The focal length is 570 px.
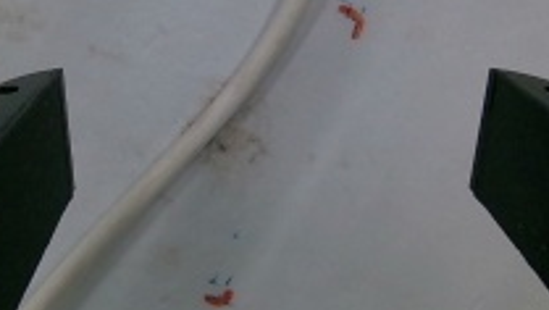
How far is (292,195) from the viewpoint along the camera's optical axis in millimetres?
184

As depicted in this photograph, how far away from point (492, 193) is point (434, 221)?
79 millimetres

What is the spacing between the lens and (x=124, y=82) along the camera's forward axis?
6.75 inches

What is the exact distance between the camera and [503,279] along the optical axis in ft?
0.647

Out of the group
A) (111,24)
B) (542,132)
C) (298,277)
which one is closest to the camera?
(542,132)

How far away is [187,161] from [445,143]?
0.082m

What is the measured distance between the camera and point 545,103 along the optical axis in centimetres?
9.4

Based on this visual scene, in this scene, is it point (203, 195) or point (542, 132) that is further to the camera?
point (203, 195)

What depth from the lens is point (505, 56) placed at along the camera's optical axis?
0.604ft

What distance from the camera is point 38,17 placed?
0.541ft

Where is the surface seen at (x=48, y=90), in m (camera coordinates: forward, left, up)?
(0.099, 0.041, 0.012)

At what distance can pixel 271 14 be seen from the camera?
0.173 meters

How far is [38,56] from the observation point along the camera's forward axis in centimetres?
16.7

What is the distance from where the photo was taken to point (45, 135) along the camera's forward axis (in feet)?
0.315

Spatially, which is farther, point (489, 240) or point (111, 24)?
point (489, 240)

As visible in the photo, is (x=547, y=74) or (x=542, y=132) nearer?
(x=542, y=132)

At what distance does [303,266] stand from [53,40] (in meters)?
0.106

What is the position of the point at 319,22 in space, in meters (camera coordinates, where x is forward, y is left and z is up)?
(0.175, -0.013, 0.041)

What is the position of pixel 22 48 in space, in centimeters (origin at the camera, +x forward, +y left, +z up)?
(16.6, 7.7, 3.2)

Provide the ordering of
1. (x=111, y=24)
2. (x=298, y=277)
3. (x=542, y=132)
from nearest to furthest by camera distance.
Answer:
1. (x=542, y=132)
2. (x=111, y=24)
3. (x=298, y=277)

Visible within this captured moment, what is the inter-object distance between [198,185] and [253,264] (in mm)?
31
